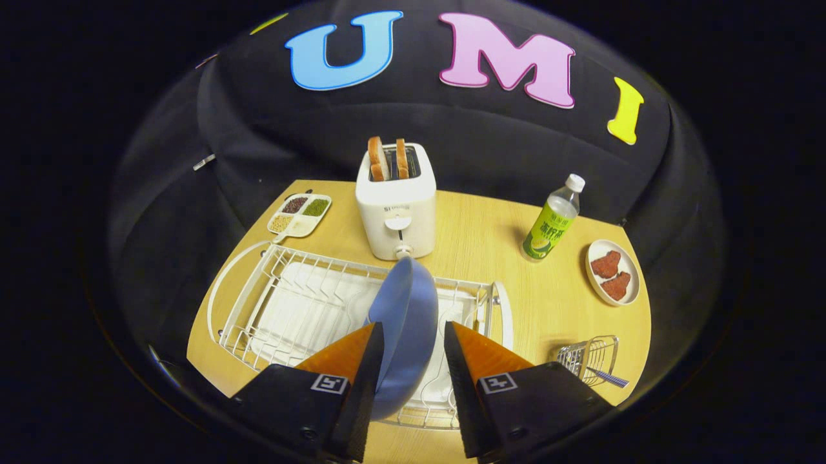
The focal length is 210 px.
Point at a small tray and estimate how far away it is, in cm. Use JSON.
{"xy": [302, 223], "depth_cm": 43.2}
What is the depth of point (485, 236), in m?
0.44
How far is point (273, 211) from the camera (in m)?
0.49
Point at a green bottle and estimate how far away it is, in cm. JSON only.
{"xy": [560, 210], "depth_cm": 28.3}
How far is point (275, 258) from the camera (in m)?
0.36
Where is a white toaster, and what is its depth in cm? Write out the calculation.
Location: (397, 200)
Edge pixels: (358, 205), (435, 198)
Span in pixels = sqrt((435 - 358)**2 + (205 - 198)**2) = 77 px
Physical span ~ 10.6 cm
Distance = focal length * physical span / span in pixels = 210 * 10.6 / 77 = 28.9 cm
